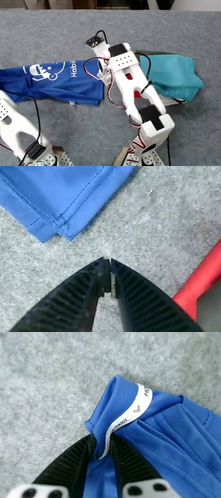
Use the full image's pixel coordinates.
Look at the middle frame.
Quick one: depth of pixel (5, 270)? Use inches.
8.2 in
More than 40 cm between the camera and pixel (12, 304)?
no
